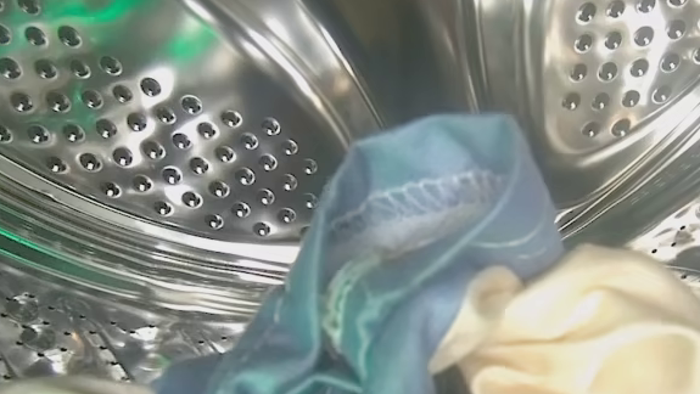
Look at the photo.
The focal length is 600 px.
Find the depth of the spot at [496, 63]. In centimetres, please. Around 27.7 cm.
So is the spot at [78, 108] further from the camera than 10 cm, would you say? yes
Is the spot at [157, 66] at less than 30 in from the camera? yes
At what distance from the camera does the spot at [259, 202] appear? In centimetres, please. I'd say 32.1 cm.
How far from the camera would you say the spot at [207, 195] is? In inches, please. 12.5 in or so.
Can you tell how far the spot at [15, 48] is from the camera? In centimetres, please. It's roughly 27.8 cm from the lens.
